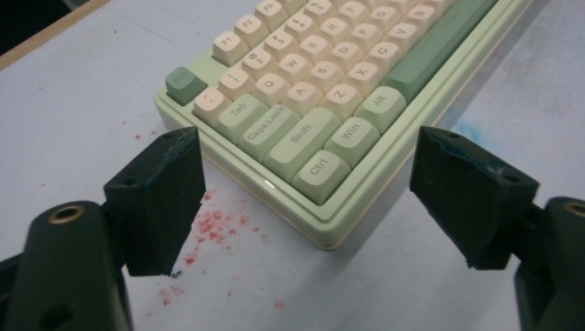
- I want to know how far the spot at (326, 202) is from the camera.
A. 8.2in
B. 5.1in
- B.
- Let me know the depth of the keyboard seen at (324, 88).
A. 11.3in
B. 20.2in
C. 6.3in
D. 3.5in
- C.
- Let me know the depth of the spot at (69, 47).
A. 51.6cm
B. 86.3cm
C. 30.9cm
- C.
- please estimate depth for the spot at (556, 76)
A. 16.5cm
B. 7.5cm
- A.
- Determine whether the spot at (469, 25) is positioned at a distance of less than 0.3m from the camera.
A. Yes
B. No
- A.
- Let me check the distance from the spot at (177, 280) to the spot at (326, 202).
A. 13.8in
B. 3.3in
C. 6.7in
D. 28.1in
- B.
